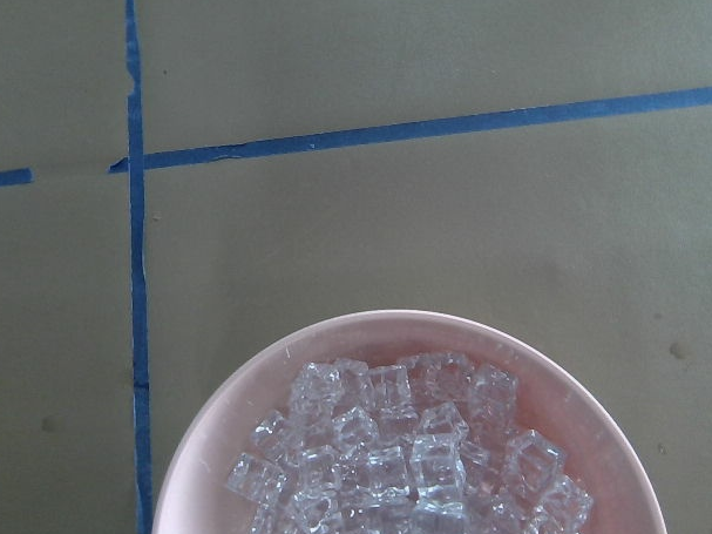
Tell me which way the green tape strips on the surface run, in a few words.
The tape is blue; the strips cross.
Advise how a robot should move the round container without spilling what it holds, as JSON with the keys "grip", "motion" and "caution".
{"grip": "hold the rim firmly but gently", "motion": "lift slowly and keep it level", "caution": "avoid tilting, as the loose clear cubes could fall out"}
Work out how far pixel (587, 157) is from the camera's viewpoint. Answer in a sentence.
Pixel (587, 157) appears at a camera distance of 12.4 inches.
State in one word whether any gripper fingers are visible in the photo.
No
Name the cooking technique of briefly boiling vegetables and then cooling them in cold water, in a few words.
Blanching
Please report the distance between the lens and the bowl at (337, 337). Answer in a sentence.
The bowl at (337, 337) appears at a camera distance of 9.3 inches.
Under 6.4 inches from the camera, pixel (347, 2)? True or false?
false
